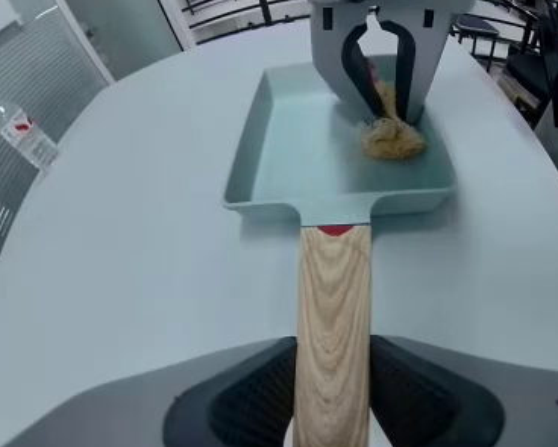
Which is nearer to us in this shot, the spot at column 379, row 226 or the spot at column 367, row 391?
The spot at column 367, row 391

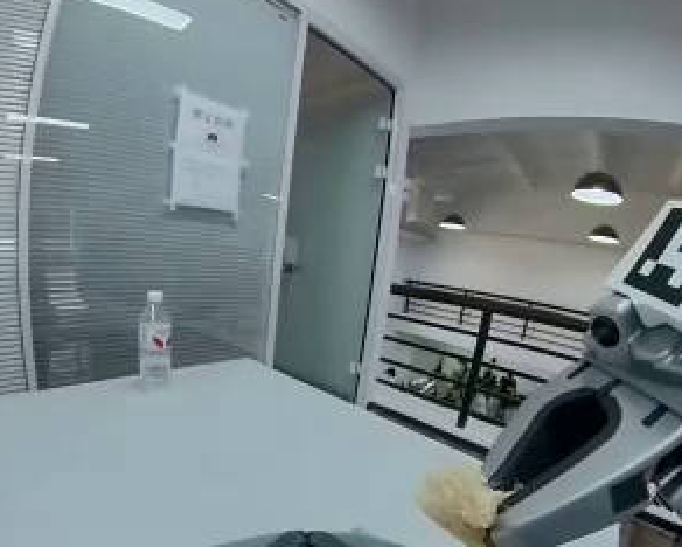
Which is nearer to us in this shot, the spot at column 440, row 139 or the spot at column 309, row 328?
The spot at column 309, row 328

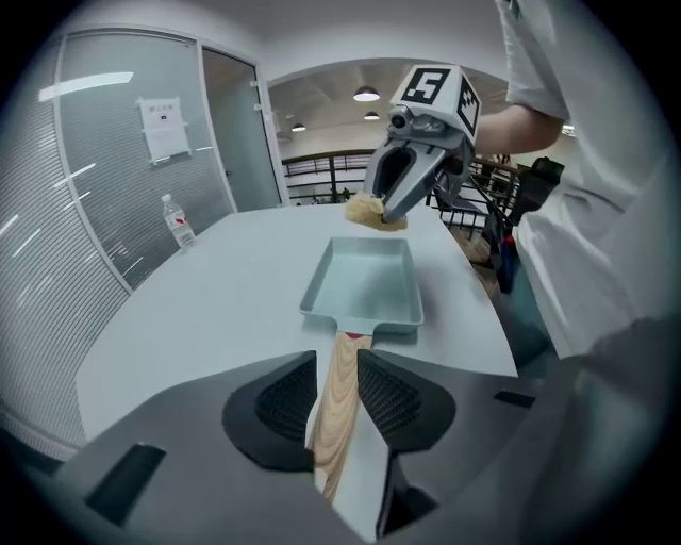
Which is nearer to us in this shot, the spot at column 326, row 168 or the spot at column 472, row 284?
The spot at column 472, row 284

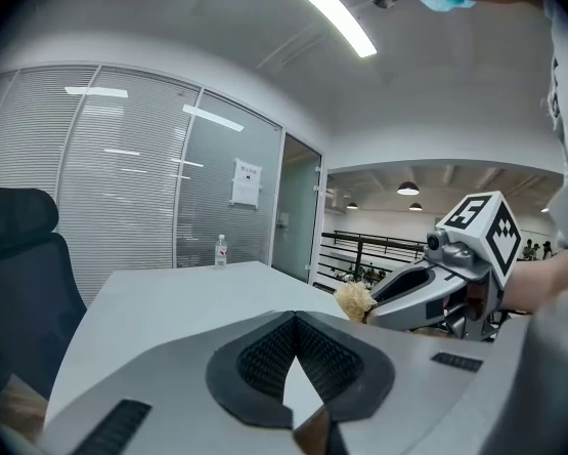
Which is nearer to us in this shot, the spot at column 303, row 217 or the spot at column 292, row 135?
The spot at column 292, row 135

